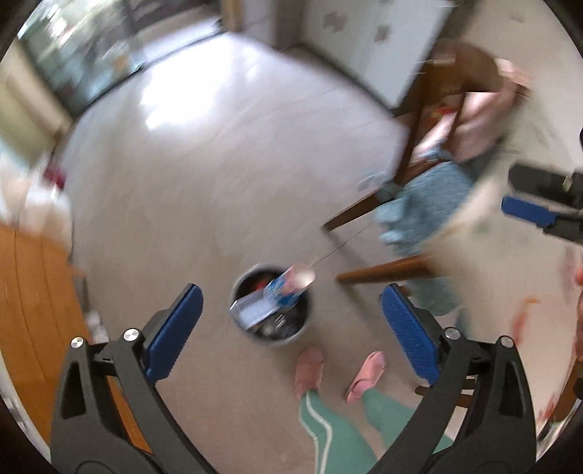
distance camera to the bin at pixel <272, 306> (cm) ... 59.8
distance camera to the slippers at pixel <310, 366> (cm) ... 73.6
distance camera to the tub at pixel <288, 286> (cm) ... 55.9
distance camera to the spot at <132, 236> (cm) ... 86.7
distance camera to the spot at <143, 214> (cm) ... 90.2
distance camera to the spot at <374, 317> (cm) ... 85.1
